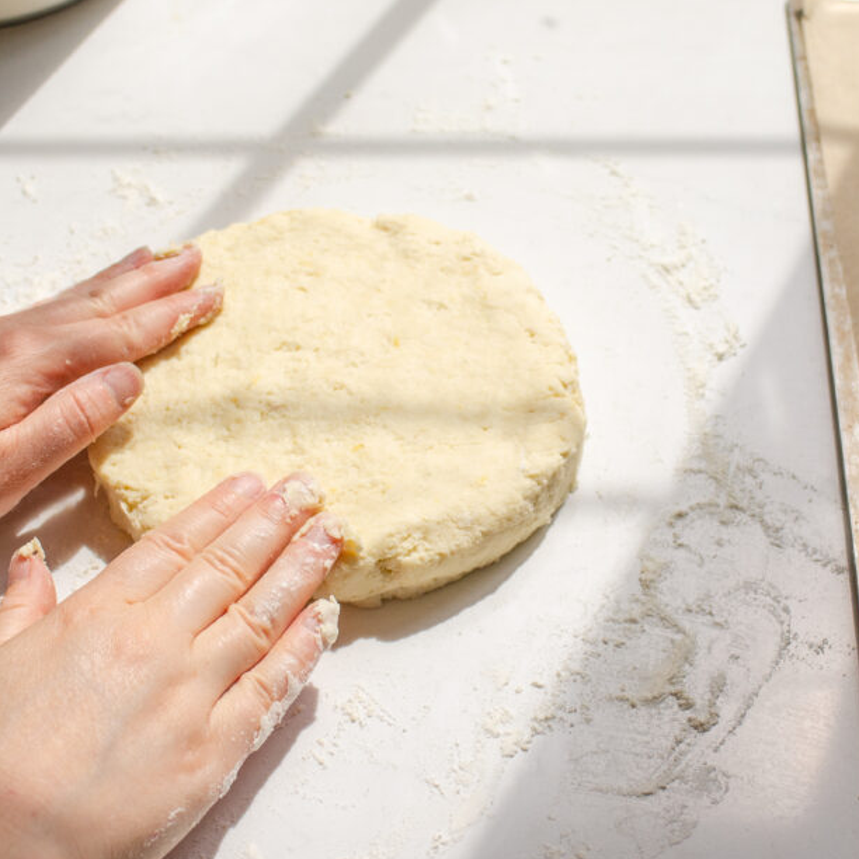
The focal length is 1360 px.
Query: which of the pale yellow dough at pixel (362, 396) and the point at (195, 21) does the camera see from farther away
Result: I'd go with the point at (195, 21).
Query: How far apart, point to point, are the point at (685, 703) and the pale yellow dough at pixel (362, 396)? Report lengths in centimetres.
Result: My estimate is 16.8 centimetres.
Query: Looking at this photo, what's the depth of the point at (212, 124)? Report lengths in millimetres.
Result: It's about 663 millimetres away.
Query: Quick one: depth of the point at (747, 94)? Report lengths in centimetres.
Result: 68.0 centimetres.
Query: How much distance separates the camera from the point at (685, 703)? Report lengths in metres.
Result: Roughly 0.497 metres.
